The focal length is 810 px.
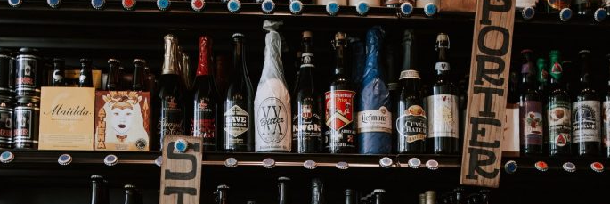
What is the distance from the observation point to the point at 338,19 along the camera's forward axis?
214 centimetres

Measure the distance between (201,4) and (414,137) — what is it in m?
0.65

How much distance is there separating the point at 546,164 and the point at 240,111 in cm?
80

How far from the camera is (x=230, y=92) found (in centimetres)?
227

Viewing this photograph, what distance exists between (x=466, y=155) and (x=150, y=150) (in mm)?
790

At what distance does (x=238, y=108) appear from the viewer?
2163 millimetres

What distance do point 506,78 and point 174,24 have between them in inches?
35.1

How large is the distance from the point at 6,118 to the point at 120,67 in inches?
13.5

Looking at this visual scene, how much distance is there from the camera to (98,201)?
2.21 metres

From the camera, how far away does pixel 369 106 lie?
219cm

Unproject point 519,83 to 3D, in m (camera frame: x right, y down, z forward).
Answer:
(0.64, -0.06, 2.42)

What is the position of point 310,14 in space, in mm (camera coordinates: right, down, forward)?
(14, -227, 2108)

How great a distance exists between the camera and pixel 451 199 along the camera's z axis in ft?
7.61

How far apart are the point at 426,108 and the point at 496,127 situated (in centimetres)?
25

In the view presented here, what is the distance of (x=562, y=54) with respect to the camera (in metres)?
2.45

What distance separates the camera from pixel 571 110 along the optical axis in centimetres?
226

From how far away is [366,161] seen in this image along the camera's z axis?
2051 millimetres

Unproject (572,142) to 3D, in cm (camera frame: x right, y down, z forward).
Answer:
(74, 11, 224)
